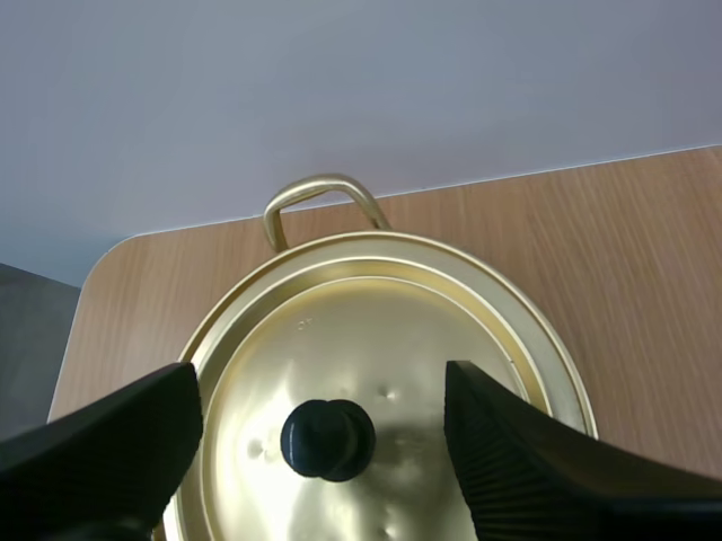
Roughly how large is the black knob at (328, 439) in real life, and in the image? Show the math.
Physical size ≈ 2.6 cm
Opposite edges: (328, 401), (328, 479)
Apparent size = 479 - 401 = 78 px
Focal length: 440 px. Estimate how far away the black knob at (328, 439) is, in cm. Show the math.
Depth = focal length × physical size / apparent size = 440 × 2.6 / 78 = 14.7 cm
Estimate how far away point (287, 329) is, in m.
0.189
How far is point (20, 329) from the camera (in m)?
1.423
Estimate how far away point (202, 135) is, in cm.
22.8
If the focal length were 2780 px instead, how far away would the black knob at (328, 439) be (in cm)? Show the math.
Depth = focal length × physical size / apparent size = 2780 × 2.6 / 78 = 92.7 cm
